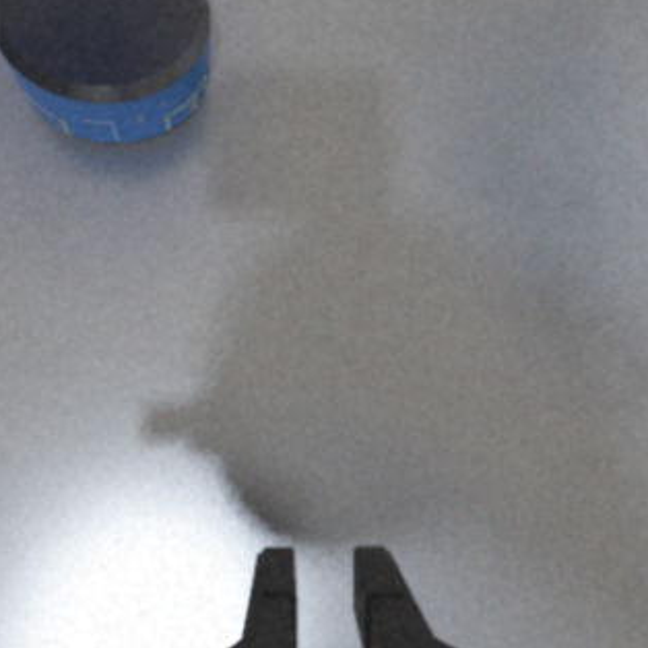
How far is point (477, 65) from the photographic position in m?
0.26

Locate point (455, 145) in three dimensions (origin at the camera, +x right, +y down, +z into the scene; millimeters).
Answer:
(61, -86, 243)

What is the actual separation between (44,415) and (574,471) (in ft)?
0.69

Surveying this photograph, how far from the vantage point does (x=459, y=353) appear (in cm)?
21.8

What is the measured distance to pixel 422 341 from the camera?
0.708 ft

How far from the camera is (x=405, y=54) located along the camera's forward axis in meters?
0.25

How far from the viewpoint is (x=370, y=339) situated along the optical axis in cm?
21.1

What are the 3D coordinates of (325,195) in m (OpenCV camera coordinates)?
(-0.001, -0.059, 0.222)

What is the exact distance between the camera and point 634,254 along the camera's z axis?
0.819 feet

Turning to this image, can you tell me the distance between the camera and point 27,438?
0.17 m

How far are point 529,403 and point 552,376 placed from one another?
17 millimetres

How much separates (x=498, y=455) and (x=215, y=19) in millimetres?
235

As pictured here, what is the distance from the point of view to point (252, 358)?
198 millimetres

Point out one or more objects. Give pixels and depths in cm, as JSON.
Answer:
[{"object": "can", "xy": [104, 34], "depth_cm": 17.8}]
